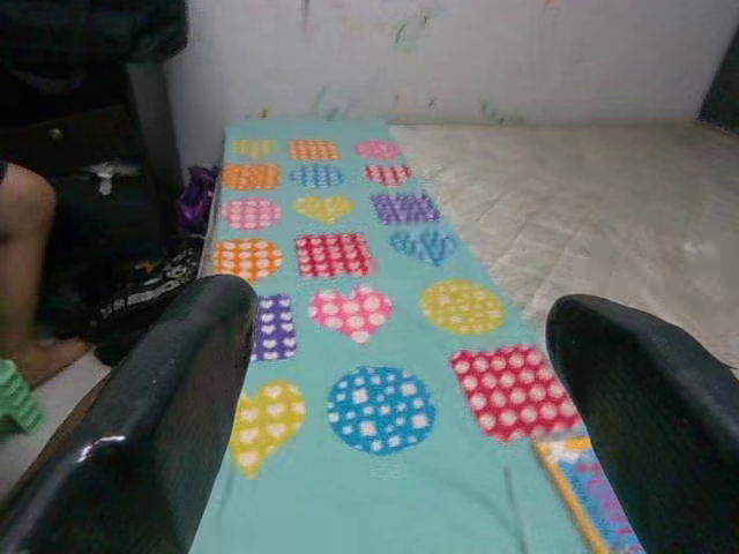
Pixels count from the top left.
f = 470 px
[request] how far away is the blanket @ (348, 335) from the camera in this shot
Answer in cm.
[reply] 67 cm.
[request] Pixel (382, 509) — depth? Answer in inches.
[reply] 18 in.
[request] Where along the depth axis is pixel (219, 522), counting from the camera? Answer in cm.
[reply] 44 cm.
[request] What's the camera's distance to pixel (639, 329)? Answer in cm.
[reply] 8 cm.
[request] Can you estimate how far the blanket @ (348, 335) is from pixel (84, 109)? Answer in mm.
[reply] 758 mm.
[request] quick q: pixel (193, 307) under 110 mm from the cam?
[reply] Yes.
